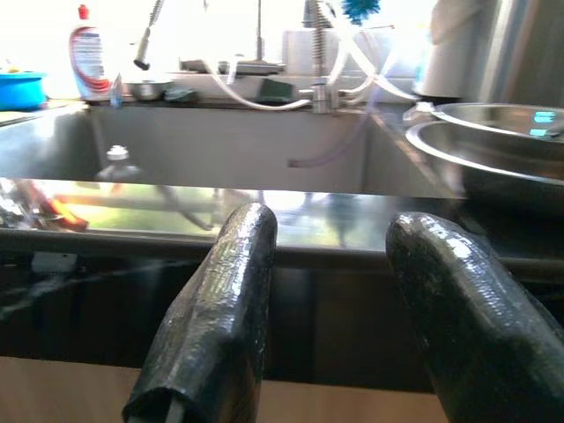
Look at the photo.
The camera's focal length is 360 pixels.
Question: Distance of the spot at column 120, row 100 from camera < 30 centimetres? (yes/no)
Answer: no

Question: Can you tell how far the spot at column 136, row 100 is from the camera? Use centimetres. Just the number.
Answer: 59.2

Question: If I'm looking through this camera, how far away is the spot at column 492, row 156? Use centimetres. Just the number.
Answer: 20.6

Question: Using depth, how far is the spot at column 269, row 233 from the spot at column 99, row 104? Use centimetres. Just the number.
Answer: 61.4

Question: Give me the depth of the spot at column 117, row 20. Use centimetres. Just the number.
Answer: 56.3

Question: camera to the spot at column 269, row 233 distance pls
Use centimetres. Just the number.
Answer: 8.6

